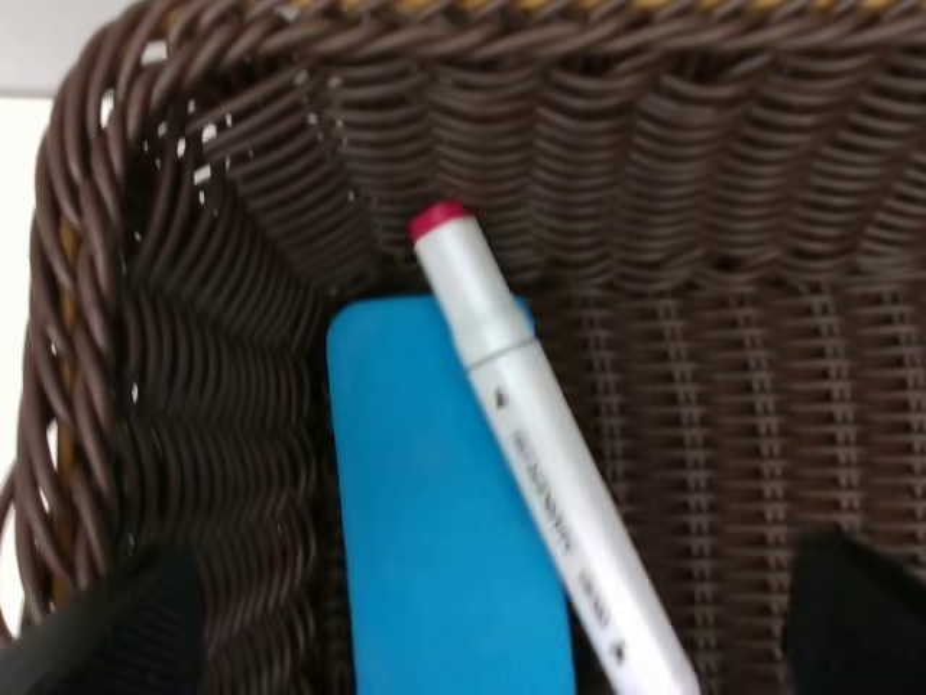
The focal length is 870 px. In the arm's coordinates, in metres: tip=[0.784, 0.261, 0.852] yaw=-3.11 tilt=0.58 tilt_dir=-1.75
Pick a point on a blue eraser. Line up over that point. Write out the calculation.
Blue eraser: at (420, 536)
Where the gripper would land: (420, 529)
Error right in the image: about 0.000 m
Error up in the image: about -0.002 m
Image right, in the arm's axes = (cos(yaw), sin(yaw)) = (cos(-3.11), sin(-3.11)) = (-1.000, -0.032)
Image up, in the arm's axes = (-sin(yaw), cos(yaw)) = (0.032, -1.000)
Move = error right * image right + error up * image up = 0.000 * (-1.000, -0.032) + (-0.002) * (0.032, -1.000) = (0.000, 0.002) m
Goal = tip + move = (0.784, 0.261) + (0.000, 0.002) = (0.784, 0.263) m
Length of the move = sqrt(0.000^2 + 0.002^2) = 0.002 m
Lined up already (within 0.02 m)? 0.002 < 0.02, so yes
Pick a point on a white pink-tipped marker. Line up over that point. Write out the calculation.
White pink-tipped marker: at (537, 451)
Where the gripper would land: (420, 529)
Error right in the image: about 0.030 m
Error up in the image: about 0.021 m
Image right, in the arm's axes = (cos(yaw), sin(yaw)) = (cos(-3.11), sin(-3.11)) = (-1.000, -0.032)
Image up, in the arm's axes = (-sin(yaw), cos(yaw)) = (0.032, -1.000)
Move = error right * image right + error up * image up = 0.030 * (-1.000, -0.032) + 0.021 * (0.032, -1.000) = (-0.029, -0.022) m
Goal = tip + move = (0.784, 0.261) + (-0.029, -0.022) = (0.755, 0.239) m
Length of the move = sqrt((-0.029)^2 + (-0.022)^2) = 0.036 m
Lined up already (within 0.02 m)? 0.036 >= 0.02, so no
